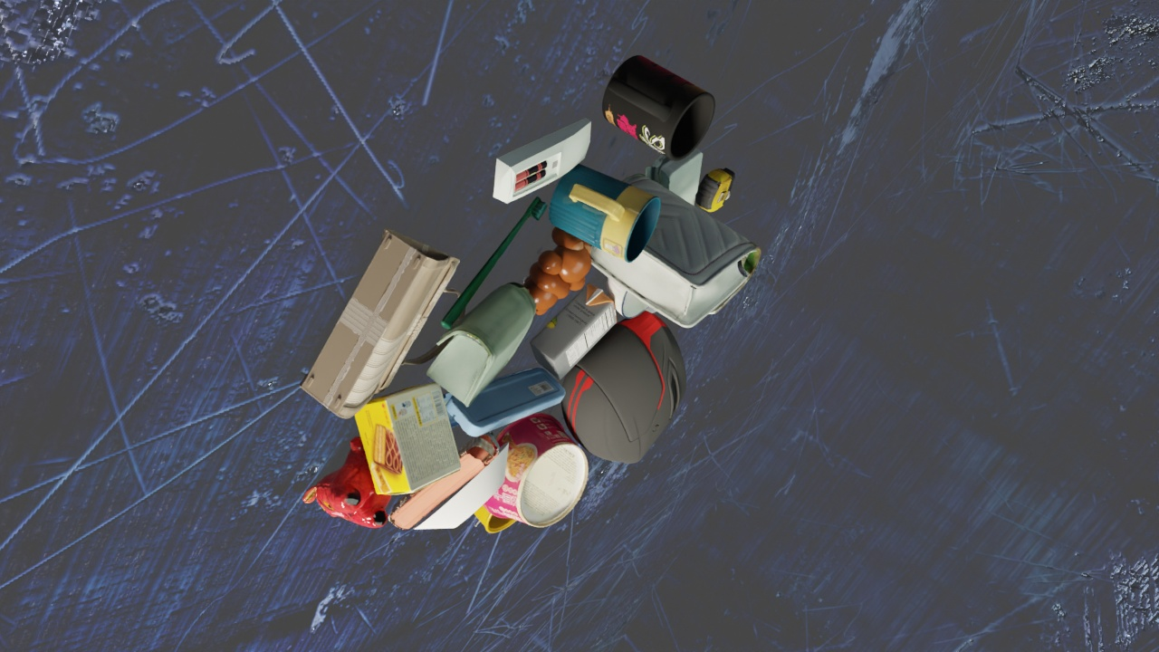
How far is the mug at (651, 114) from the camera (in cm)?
92.1
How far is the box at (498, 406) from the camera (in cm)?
111.3
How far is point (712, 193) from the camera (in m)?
1.264
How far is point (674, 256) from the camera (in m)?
1.010
